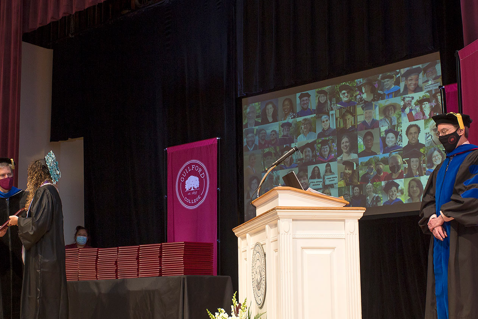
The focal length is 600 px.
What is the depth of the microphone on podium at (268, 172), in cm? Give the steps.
Opposite edges: (296, 146), (250, 200)
Physical span ≈ 37.3 cm
Span in the image = √((296 − 250)² + (200 − 146)²) = 71 px
Distance = focal length × physical span / span in the image = 600 × 37.3 / 71 = 315.2 cm
